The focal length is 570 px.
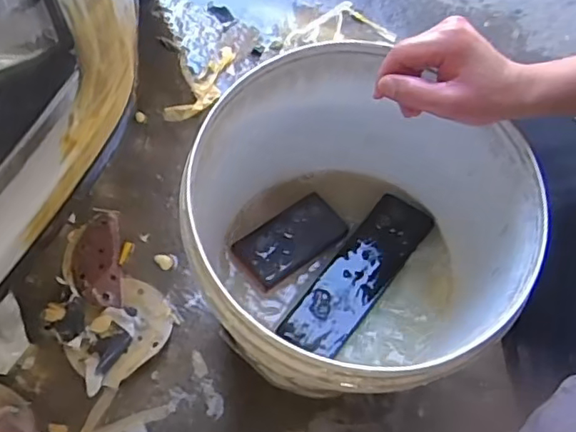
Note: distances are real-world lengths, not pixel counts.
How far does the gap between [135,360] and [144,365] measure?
0.014 meters

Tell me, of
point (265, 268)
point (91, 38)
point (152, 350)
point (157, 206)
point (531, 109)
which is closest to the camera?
point (91, 38)

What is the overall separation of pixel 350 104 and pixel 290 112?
0.218 feet

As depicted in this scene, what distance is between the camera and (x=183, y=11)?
105.2 cm

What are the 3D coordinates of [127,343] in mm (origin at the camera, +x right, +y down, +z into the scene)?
(-220, 174, 770)

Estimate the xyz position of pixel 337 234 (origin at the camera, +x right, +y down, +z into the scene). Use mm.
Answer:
(62, 23, 703)

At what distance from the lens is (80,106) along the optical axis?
49.5 cm

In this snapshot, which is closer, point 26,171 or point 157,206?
point 26,171

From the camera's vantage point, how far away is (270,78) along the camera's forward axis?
0.547 metres

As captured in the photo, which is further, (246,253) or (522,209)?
(246,253)

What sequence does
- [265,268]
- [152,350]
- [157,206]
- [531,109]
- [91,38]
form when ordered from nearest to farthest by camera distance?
[91,38], [531,109], [265,268], [152,350], [157,206]

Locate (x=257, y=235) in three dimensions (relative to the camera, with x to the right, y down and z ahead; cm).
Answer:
(-3.8, 2.4, 69.2)

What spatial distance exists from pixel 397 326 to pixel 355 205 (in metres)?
0.168

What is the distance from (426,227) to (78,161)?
427mm

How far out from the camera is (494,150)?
21.69 inches

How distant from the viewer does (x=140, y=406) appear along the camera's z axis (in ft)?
2.438

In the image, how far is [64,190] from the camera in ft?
1.677

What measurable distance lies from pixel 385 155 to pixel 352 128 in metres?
0.065

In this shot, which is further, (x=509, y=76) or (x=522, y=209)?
(x=522, y=209)

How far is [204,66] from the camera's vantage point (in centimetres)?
100.1

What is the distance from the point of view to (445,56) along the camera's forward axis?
460 mm

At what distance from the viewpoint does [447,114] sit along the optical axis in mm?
473

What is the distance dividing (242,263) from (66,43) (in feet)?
1.076
